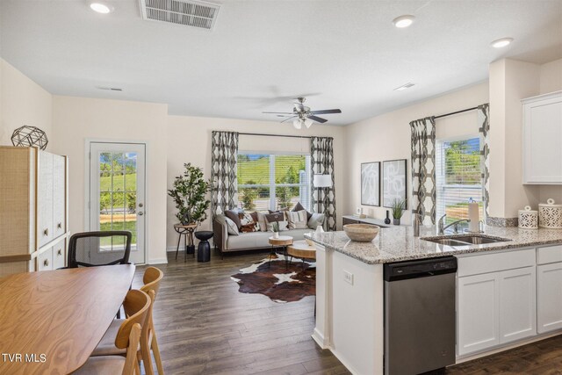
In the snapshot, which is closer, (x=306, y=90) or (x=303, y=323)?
(x=303, y=323)

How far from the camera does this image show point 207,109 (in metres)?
5.54

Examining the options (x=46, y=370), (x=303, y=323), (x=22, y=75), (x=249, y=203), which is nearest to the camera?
(x=46, y=370)

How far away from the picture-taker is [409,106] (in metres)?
5.36

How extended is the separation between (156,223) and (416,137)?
4800 millimetres

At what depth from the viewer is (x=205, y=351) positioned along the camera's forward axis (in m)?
2.47

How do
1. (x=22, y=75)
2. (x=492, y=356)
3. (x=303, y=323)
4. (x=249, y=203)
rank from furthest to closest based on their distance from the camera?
(x=249, y=203)
(x=22, y=75)
(x=303, y=323)
(x=492, y=356)

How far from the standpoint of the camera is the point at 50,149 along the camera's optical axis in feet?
15.1

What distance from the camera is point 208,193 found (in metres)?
6.25

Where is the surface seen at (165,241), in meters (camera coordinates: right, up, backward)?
(-2.08, -0.97, -5.26)

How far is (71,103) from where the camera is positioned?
4.72m

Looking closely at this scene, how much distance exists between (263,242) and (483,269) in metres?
4.06

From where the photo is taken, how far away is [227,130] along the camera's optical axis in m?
6.45

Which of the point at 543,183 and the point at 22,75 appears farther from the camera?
the point at 22,75

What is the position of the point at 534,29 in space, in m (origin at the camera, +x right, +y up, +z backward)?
(2.31, 1.44, -2.66)

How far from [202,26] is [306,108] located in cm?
254

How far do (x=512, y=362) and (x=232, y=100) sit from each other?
4.70m

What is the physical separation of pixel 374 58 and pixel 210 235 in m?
3.92

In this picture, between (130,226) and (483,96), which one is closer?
(483,96)

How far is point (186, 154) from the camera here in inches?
242

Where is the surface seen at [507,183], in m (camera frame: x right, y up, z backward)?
(2.52, 0.05, -3.25)

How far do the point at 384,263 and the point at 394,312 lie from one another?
348 millimetres

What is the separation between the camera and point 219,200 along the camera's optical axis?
617 cm
